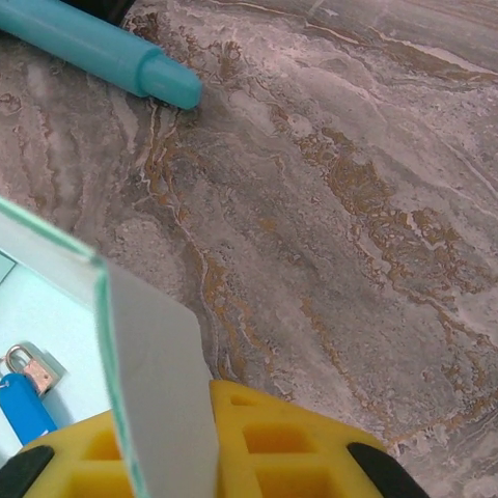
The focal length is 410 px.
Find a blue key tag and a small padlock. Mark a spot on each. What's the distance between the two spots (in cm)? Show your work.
Blue key tag: pixel (22, 407), depth ≈ 20.1 cm
Small padlock: pixel (33, 367), depth ≈ 21.0 cm
Offset in the image plane ≈ 1.8 cm
Depth offset = 21.0 - 20.1 = 0.9 cm
Total distance = sqrt(offset in the image plane^2 + depth offset^2) = sqrt(1.8^2 + 0.9^2) = 2.0 cm
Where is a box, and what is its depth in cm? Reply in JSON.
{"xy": [12, 280], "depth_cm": 23.5}
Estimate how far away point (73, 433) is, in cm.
6.9
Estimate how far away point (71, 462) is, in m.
0.06
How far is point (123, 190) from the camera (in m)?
0.24
